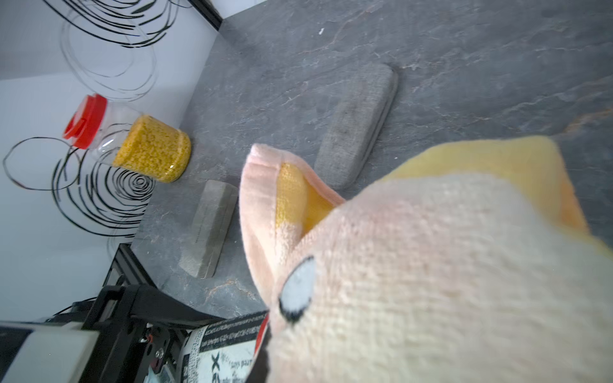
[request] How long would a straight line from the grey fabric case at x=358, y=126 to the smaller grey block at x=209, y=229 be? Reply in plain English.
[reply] About 288 millimetres, straight-line.
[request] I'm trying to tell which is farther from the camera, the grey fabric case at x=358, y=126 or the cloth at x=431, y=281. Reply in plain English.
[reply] the grey fabric case
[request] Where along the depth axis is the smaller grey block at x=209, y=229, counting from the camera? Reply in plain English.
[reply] Approximately 374 millimetres.
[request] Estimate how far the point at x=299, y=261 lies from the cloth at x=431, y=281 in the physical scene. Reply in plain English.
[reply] roughly 36 millimetres
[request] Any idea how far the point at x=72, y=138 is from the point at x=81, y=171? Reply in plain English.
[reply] Best guess: 188 millimetres.
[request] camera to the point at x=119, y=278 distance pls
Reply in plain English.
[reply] 589 millimetres, roughly.
